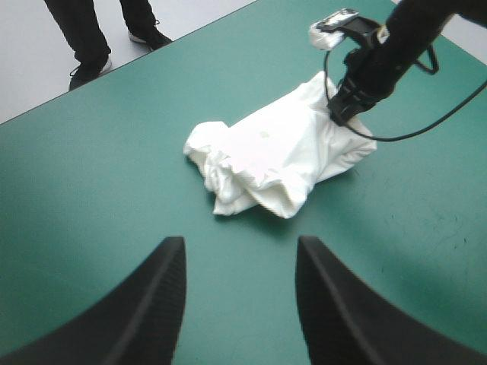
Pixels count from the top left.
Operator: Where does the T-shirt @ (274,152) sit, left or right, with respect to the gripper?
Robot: Right
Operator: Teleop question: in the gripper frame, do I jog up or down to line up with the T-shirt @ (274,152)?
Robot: Down
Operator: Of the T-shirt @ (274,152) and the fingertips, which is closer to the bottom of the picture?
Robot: The fingertips
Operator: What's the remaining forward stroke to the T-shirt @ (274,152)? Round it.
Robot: About 37 cm
